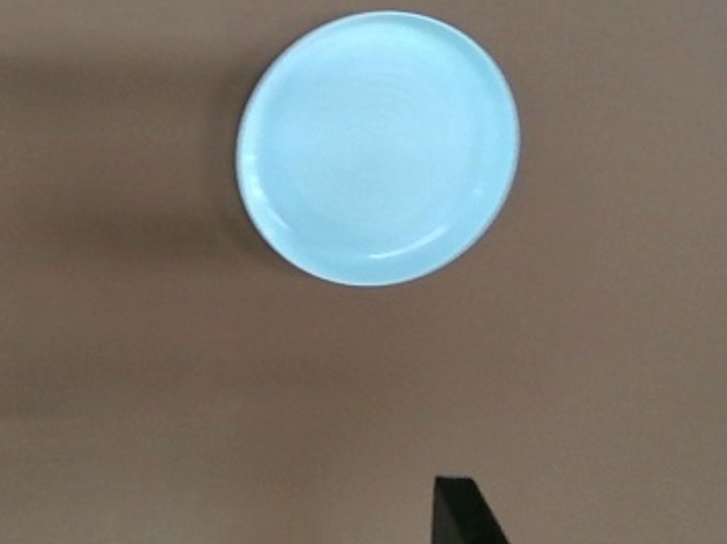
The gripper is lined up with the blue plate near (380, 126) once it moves 9.5cm right and 7.0cm up.
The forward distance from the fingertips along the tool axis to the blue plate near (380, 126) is 37.4cm.
